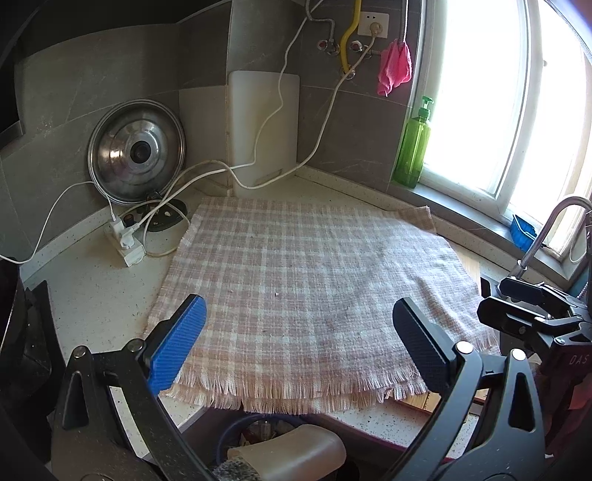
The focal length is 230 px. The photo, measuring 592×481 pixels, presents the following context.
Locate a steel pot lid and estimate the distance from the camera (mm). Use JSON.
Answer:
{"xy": [136, 152], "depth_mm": 460}

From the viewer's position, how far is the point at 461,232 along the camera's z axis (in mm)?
546

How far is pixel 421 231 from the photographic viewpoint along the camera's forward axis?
552 millimetres

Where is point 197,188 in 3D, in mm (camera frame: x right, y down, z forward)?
(-314, -144, 661)

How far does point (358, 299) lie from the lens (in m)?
0.372

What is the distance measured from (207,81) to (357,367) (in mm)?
676

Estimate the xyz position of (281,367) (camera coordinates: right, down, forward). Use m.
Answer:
(-0.021, 0.184, 0.277)

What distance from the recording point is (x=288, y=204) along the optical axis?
60.5 cm

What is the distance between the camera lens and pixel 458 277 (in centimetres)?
41.9

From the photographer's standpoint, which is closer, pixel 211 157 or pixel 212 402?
pixel 212 402

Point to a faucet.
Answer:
[548,229]

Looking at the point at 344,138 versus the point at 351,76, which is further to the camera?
the point at 344,138

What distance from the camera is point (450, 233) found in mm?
566

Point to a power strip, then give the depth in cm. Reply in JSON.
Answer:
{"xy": [126, 240], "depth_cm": 38.6}

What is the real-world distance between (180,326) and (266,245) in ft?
1.303

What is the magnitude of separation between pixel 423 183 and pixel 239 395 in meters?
0.756

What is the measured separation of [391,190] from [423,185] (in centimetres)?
13.2

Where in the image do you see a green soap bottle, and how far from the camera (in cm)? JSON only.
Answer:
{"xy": [412, 148], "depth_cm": 58.6}

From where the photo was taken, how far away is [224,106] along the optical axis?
0.461 meters

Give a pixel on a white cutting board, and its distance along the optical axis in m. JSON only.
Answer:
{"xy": [264, 125], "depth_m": 0.565}

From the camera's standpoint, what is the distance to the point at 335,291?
0.397 meters

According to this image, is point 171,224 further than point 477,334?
Yes
